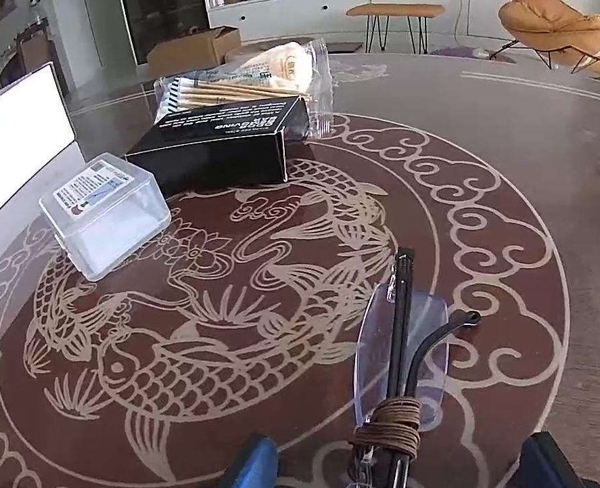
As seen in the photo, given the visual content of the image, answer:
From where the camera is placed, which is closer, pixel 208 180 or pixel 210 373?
pixel 210 373

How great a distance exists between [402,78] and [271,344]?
311 mm

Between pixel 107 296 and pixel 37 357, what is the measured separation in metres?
0.050

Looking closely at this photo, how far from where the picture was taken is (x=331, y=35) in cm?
261.5

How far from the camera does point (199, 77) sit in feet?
0.988

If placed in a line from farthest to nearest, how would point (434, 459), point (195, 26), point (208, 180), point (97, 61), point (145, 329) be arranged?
point (97, 61) > point (195, 26) > point (208, 180) > point (145, 329) > point (434, 459)

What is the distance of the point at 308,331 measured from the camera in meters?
0.156

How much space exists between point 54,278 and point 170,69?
3036 millimetres

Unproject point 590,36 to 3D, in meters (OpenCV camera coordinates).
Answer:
(0.980, -0.849, 1.136)

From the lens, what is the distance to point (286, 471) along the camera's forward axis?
115 millimetres

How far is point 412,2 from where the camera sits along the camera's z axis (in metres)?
2.272

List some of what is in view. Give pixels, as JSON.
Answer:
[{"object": "glasses", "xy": [395, 464]}]

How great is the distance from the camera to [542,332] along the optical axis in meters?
0.134

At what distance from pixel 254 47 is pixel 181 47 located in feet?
1.706

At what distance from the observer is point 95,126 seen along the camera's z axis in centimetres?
45.7

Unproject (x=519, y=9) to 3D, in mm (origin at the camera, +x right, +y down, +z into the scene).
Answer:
(875, -1116, 1472)

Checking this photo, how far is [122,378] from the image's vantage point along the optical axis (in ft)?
0.516

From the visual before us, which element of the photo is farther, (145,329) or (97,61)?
(97,61)
